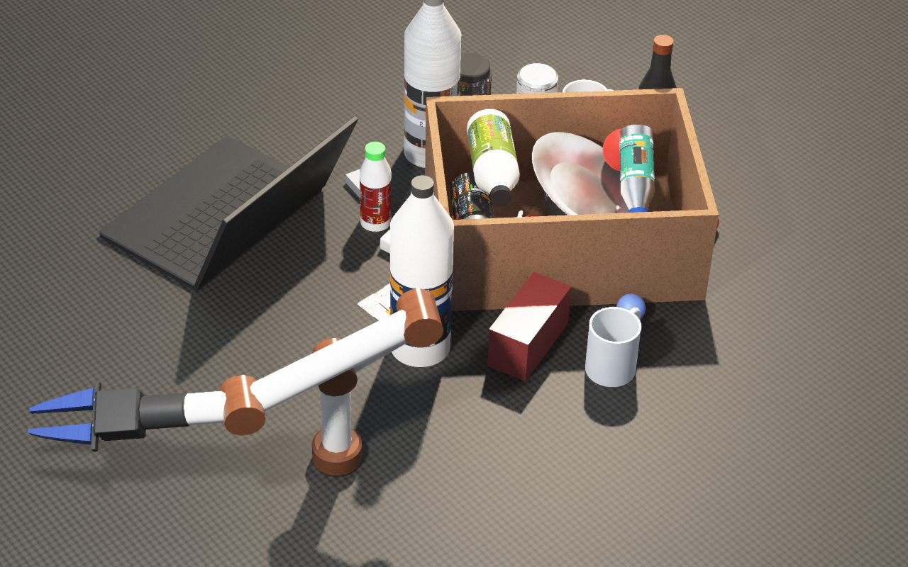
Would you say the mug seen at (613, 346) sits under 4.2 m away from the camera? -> Yes.
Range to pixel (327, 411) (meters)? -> 2.52 m.
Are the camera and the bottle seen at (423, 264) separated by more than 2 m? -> Yes.
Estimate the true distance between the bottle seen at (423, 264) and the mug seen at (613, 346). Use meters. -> 0.29 m.
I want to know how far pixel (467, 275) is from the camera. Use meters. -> 2.78 m.
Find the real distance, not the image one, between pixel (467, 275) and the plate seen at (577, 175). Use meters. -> 0.26 m.
